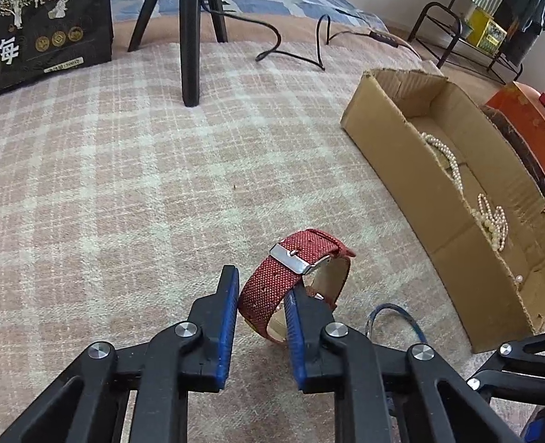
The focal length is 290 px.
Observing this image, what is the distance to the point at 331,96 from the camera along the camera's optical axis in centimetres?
28.7

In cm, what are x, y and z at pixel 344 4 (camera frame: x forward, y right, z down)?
(60.0, 20.7, -58.7)

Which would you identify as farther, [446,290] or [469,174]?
[469,174]

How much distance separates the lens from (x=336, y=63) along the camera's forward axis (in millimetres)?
333

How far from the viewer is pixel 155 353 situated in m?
0.069

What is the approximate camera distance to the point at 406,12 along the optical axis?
1.503 metres

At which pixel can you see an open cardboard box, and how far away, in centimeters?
(443, 207), 17.8 centimeters

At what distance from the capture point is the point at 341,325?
0.276 feet

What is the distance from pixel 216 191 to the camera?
193 mm

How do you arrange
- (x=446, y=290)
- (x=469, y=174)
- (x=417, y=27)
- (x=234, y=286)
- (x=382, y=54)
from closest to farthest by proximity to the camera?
(x=234, y=286), (x=446, y=290), (x=469, y=174), (x=382, y=54), (x=417, y=27)

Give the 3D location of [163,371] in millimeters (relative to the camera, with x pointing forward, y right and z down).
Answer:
(62, -27, 39)

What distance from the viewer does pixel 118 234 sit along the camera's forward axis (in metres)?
0.161

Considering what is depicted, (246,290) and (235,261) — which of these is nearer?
(246,290)

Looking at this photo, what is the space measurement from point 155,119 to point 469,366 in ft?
1.087

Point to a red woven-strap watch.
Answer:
(304,249)

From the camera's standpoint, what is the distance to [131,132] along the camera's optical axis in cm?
20.1

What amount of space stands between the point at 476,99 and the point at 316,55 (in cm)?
169.8

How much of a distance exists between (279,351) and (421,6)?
239.1 cm

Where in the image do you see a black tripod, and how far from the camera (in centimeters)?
[189,26], 19.9 centimeters

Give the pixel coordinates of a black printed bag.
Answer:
[22,31]

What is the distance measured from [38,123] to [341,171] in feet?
0.903
